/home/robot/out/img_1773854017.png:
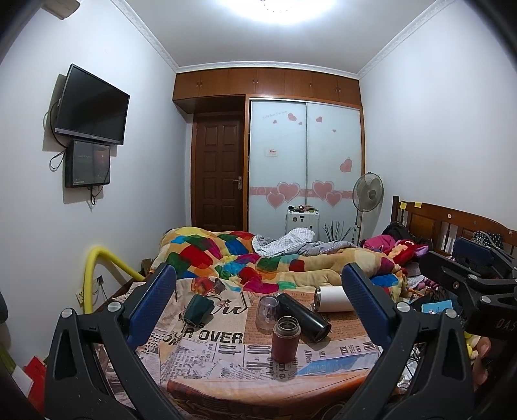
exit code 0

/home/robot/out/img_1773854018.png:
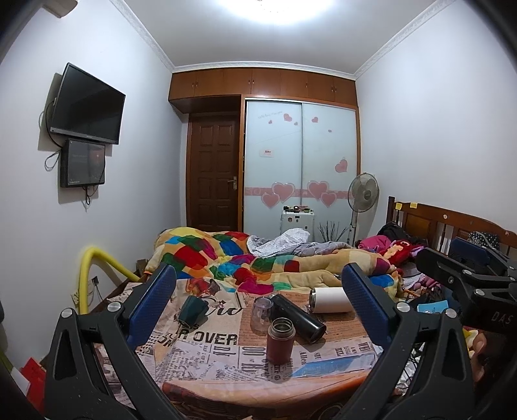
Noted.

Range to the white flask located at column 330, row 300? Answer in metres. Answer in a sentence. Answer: The depth of the white flask located at column 330, row 300 is 0.52 meters.
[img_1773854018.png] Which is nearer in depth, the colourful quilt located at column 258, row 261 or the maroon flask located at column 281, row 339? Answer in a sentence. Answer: Of the colourful quilt located at column 258, row 261 and the maroon flask located at column 281, row 339, the one in front from the camera's view is the maroon flask.
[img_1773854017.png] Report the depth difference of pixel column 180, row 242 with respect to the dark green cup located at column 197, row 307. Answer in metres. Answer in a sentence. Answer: Relative to the dark green cup located at column 197, row 307, pixel column 180, row 242 is further back by 0.55 meters.
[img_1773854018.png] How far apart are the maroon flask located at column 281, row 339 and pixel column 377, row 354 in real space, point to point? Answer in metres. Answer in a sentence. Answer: The Euclidean distance from the maroon flask located at column 281, row 339 to pixel column 377, row 354 measures 0.28 meters.
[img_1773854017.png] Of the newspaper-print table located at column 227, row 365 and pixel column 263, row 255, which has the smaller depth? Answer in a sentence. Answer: Of the newspaper-print table located at column 227, row 365 and pixel column 263, row 255, the shallower in depth is the newspaper-print table located at column 227, row 365.
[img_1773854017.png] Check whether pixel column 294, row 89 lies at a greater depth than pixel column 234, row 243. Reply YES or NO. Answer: YES.
